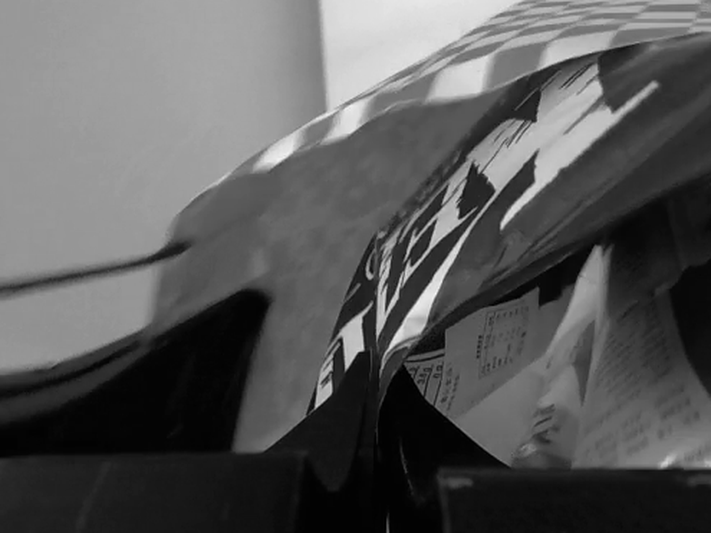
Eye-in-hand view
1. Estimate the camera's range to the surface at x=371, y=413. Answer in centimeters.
9.9
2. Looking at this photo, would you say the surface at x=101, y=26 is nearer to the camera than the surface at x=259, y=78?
yes
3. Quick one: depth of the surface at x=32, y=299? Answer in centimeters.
52.9
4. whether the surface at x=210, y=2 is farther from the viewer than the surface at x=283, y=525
yes
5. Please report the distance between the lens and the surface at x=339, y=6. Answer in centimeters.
57.9
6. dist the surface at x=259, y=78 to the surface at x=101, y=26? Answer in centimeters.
16.6
